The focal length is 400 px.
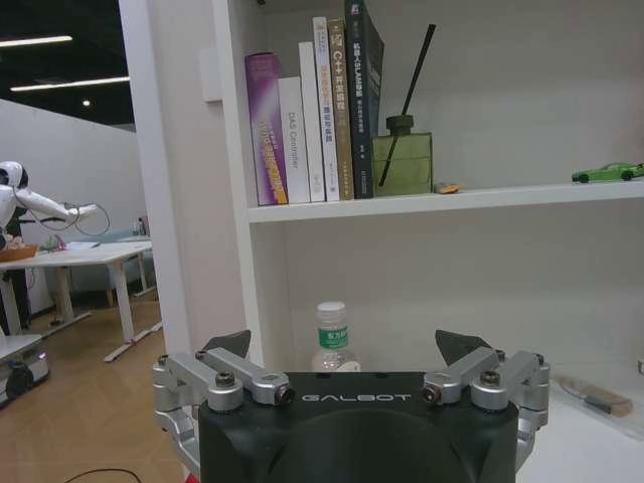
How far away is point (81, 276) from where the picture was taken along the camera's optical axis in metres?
4.145

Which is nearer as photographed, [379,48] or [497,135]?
[379,48]

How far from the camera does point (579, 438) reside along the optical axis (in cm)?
54.8

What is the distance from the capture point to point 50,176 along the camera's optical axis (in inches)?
150.69

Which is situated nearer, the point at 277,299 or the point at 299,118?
the point at 299,118

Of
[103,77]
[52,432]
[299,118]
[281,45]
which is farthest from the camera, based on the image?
[103,77]

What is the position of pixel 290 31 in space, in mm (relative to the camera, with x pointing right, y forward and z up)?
(-58, 685, 375)

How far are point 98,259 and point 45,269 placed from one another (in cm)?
156.4

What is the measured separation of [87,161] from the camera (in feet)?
14.156

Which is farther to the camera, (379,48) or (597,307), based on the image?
(597,307)

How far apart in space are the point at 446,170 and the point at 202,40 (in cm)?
49.8

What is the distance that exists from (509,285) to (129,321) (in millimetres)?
2971

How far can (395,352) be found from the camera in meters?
0.771

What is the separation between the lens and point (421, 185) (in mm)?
592

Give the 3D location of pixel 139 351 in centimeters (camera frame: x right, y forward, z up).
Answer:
(-136.9, 293.1, -77.7)

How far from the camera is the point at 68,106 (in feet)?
17.237

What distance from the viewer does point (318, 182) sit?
54.4 centimetres

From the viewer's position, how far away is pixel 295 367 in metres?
0.763

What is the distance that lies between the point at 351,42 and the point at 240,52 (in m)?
0.145

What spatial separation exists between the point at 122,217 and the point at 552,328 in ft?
16.120

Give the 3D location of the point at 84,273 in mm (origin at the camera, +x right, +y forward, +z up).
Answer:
(-2518, 4136, -273)

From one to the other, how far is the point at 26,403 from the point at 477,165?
9.052ft

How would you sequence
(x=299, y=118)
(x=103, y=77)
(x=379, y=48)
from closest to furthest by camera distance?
(x=299, y=118), (x=379, y=48), (x=103, y=77)
